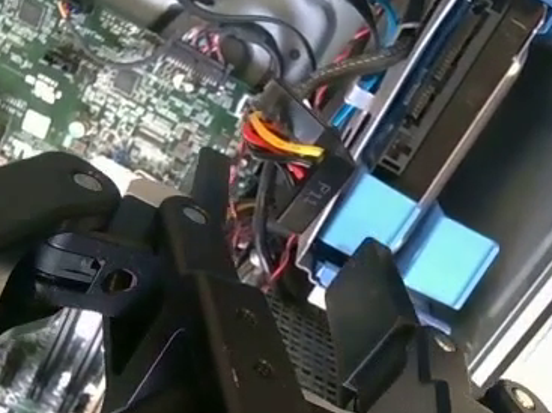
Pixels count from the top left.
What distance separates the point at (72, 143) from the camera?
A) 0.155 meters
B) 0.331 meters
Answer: B) 0.331 meters
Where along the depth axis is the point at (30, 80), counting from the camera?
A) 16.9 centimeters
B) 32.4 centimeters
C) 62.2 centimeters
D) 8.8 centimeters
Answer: B) 32.4 centimeters
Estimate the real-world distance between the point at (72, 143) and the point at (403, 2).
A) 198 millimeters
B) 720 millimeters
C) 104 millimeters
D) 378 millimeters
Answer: A) 198 millimeters
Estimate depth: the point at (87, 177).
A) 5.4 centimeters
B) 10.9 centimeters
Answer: B) 10.9 centimeters
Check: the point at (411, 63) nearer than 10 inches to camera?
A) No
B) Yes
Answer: B) Yes
